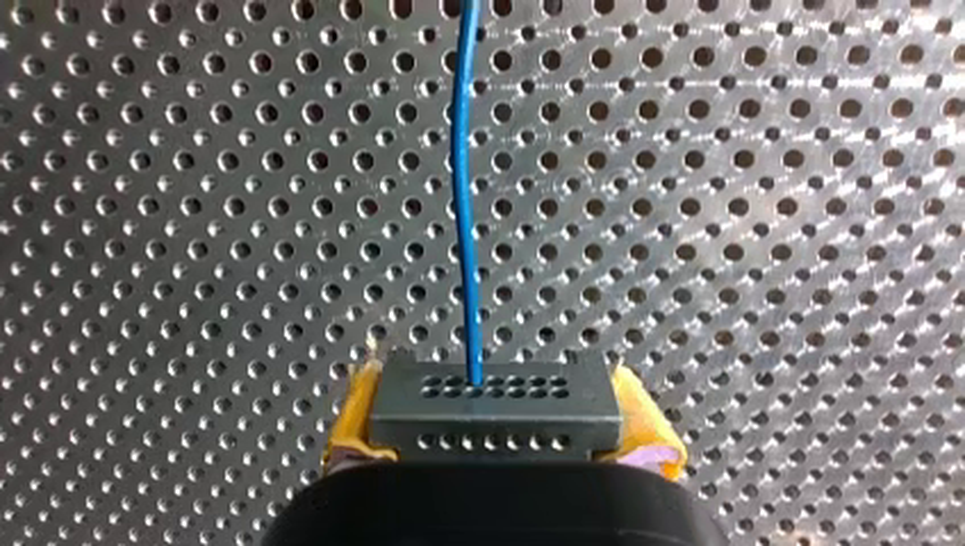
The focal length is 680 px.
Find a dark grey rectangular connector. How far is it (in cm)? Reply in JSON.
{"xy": [540, 412], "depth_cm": 10.8}
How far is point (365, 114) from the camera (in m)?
0.29
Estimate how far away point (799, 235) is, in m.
0.30
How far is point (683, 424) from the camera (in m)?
0.33
